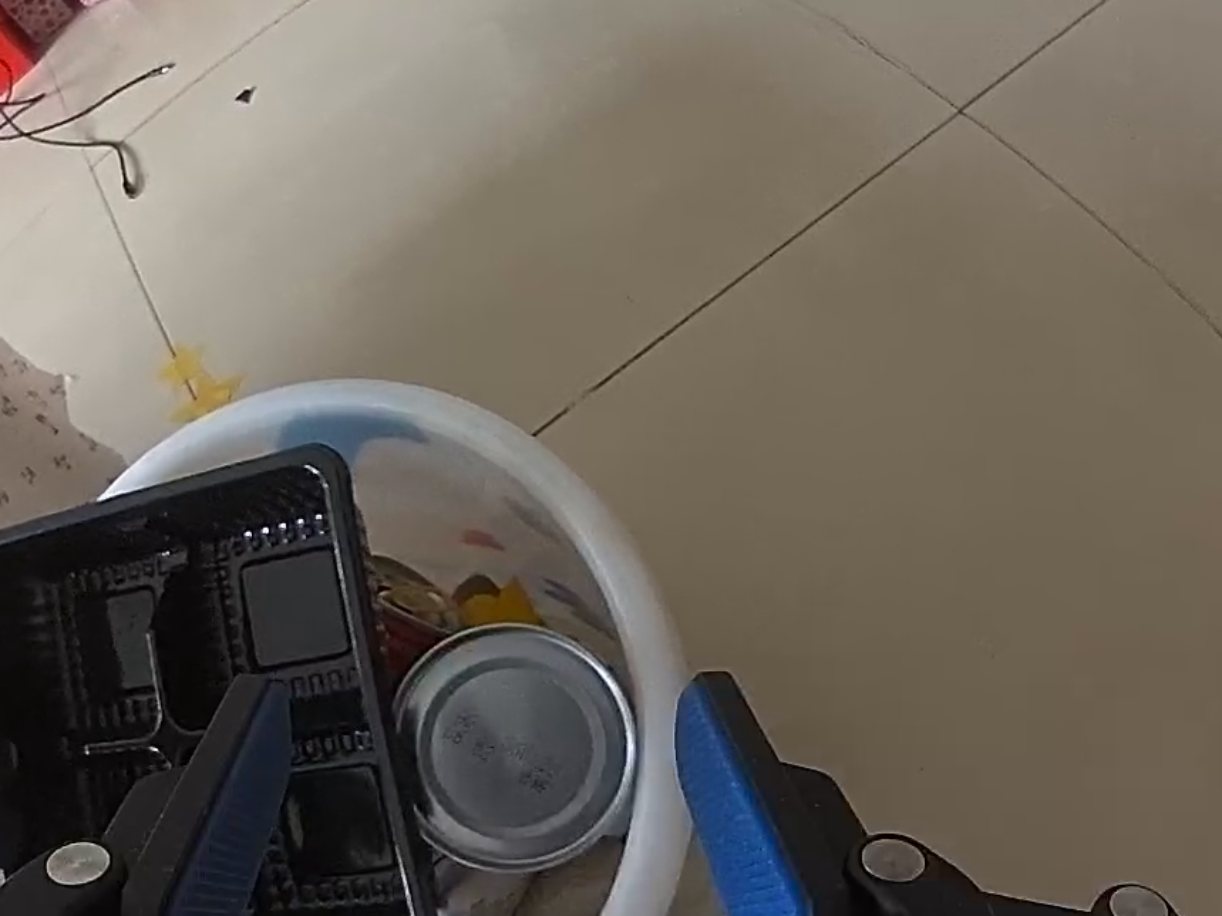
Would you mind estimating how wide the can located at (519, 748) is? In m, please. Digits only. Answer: 0.047
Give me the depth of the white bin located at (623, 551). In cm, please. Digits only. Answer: 18.4
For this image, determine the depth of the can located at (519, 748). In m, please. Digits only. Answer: 0.173
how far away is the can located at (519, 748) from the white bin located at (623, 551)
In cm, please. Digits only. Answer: 4.7
